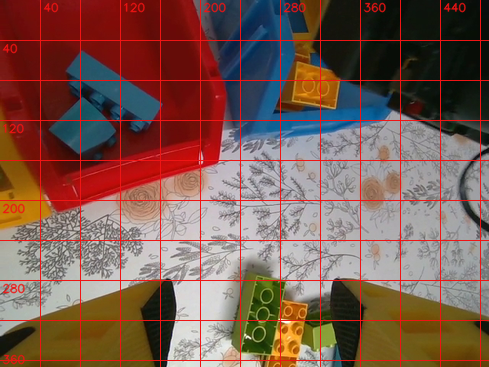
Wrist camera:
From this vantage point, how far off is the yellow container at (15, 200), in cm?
17.1
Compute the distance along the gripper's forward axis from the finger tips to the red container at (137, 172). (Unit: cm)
12.2
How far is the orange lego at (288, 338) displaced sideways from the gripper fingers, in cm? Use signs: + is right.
+3.5
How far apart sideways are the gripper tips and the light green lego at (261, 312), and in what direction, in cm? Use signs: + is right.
+1.1
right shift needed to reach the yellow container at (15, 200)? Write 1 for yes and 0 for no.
0
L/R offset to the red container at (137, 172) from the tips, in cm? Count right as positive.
-7.9
